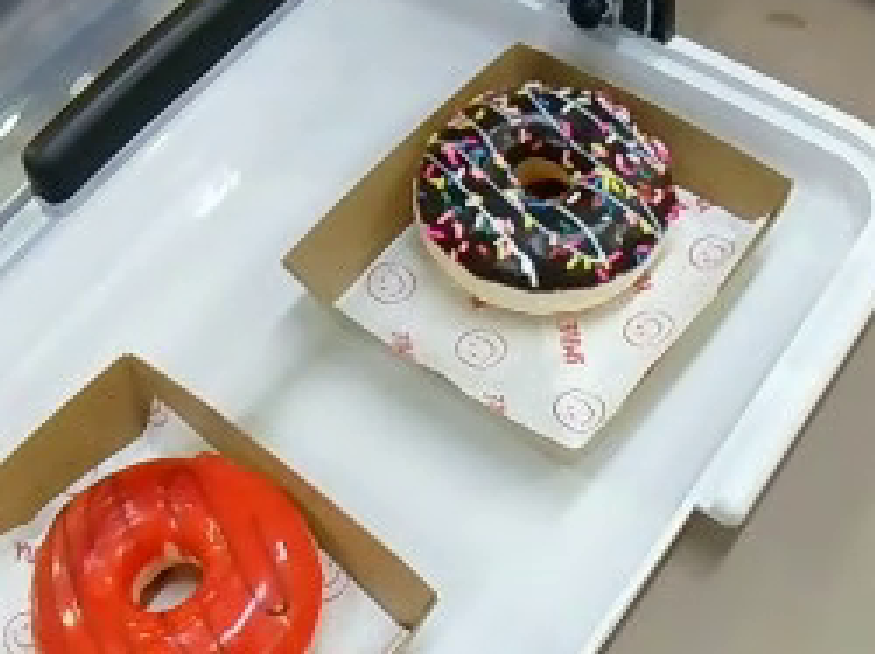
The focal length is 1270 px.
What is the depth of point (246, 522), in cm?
38.1
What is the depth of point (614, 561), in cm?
41.1
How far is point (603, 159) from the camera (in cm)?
45.2
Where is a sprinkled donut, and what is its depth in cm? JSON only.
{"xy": [547, 208], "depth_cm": 44.3}
